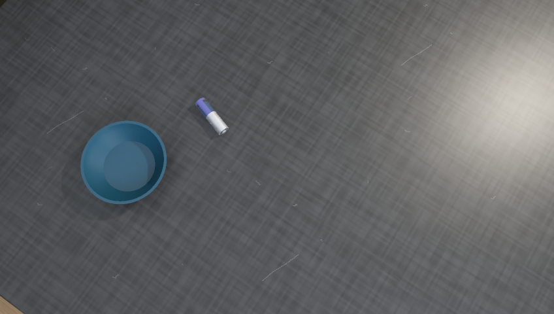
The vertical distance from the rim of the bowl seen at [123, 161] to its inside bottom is 2.2 centimetres.
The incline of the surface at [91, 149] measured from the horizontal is 57°.
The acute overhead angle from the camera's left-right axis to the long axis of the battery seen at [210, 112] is 51°.
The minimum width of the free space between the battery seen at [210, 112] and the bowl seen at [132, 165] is 6.1 centimetres.
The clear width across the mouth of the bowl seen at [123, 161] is 9.3 centimetres.
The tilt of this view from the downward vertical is 15°.
